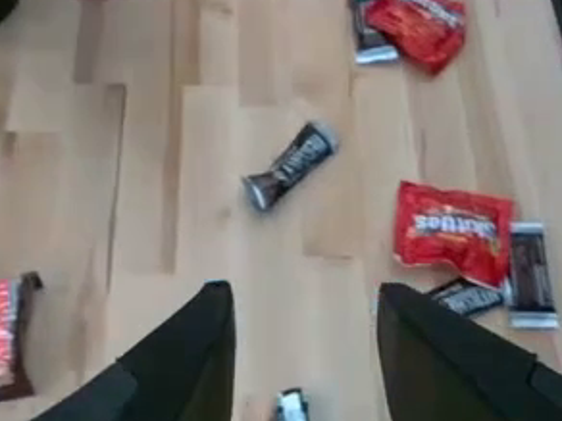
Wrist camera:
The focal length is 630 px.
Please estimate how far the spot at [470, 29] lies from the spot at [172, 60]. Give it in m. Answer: 0.25 m.
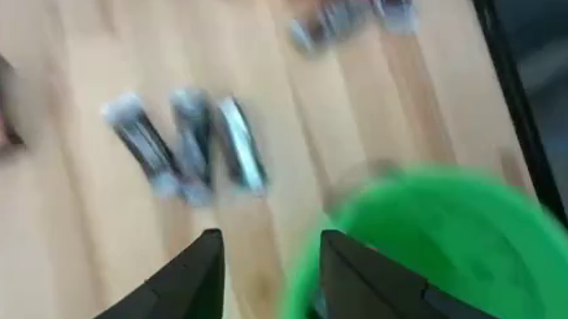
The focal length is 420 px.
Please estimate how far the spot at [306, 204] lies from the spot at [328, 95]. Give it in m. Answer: 0.09 m.
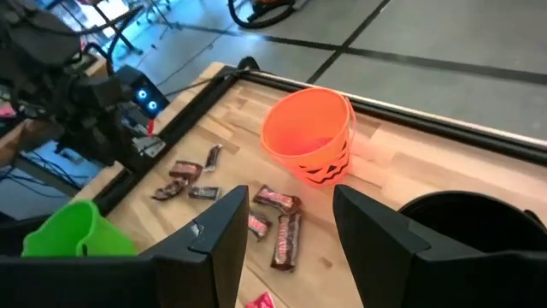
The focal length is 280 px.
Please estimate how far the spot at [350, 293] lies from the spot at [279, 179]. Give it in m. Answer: 0.23 m.
